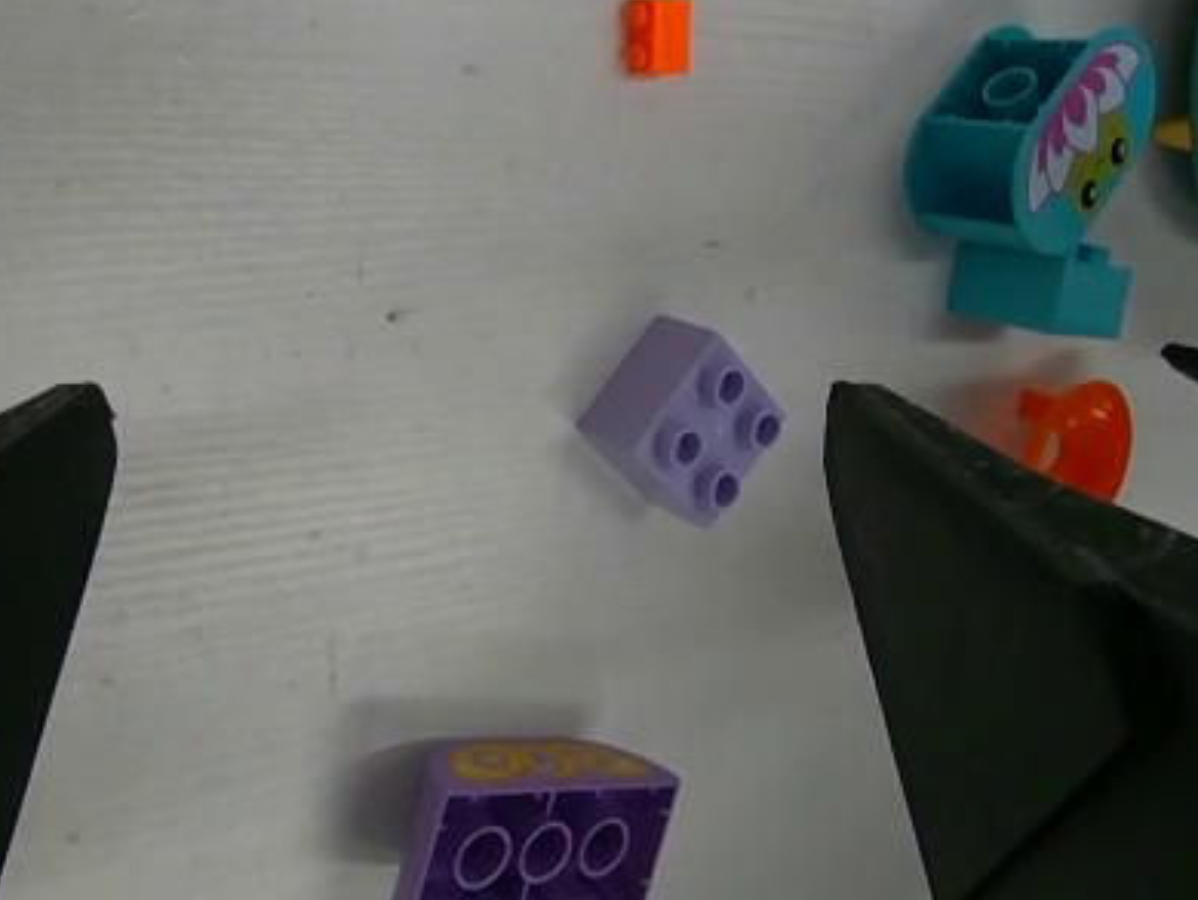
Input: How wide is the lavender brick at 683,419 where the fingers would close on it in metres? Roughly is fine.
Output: Roughly 0.04m
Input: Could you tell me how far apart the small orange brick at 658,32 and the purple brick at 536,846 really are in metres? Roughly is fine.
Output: Roughly 0.17m
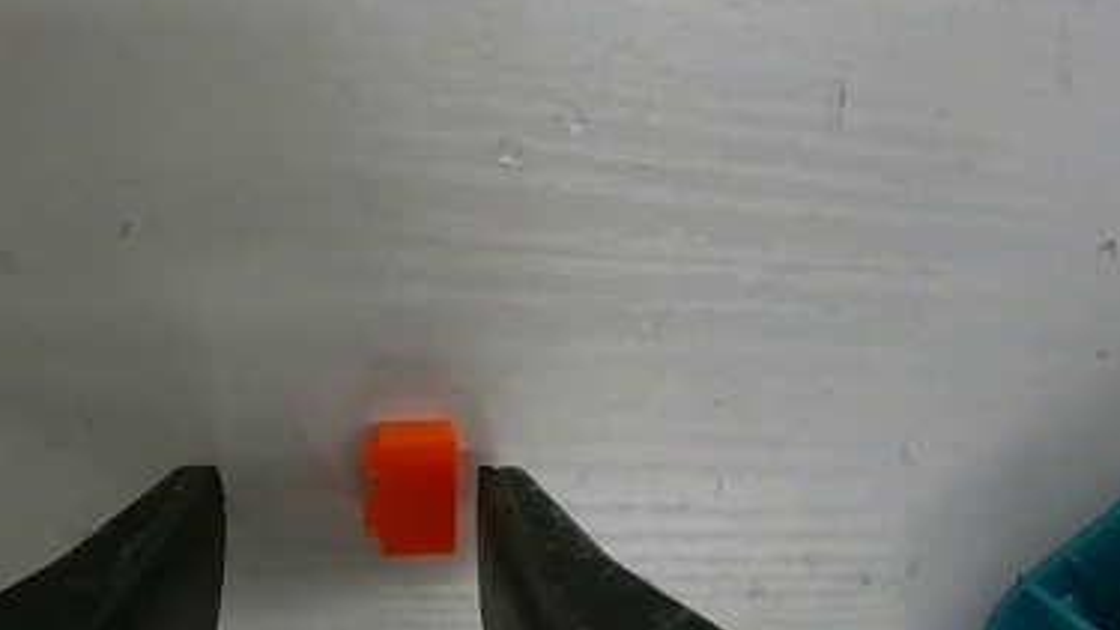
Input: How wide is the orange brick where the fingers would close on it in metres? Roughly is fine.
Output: Roughly 0.01m
